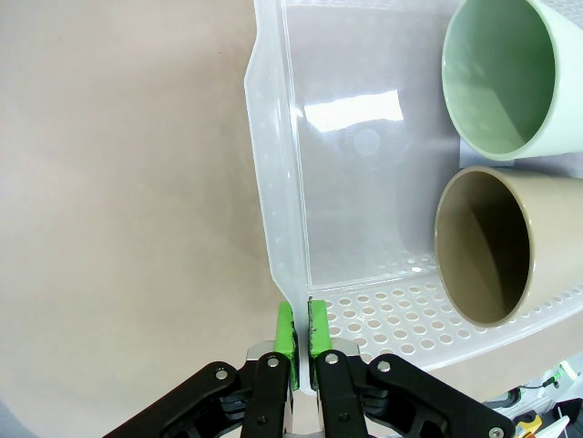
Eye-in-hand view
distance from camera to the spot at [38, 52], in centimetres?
13.6 cm
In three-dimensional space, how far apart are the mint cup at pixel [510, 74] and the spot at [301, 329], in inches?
6.8 in
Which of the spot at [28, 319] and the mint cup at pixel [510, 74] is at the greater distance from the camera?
the spot at [28, 319]
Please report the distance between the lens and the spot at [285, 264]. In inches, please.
4.5 in
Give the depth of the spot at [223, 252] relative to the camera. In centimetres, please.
19.4 cm
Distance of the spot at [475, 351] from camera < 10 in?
yes
